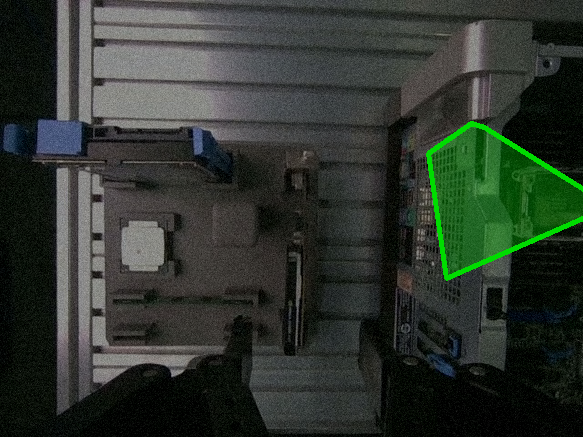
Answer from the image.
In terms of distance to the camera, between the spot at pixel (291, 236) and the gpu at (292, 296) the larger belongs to the spot at pixel (291, 236).
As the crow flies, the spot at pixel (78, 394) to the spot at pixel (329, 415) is 0.271 meters.
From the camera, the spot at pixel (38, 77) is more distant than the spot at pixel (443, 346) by 0.954 meters.
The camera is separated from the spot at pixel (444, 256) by 0.265 meters.
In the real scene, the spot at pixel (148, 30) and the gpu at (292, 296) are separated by 0.308 meters, point to point.
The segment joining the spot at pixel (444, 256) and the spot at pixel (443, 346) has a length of 0.066 meters.
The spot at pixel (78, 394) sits 0.381 meters from the camera.
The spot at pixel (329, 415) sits 0.385 meters from the camera.
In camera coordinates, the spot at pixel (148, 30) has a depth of 0.368 meters.
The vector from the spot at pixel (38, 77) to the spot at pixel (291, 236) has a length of 1.311 meters.
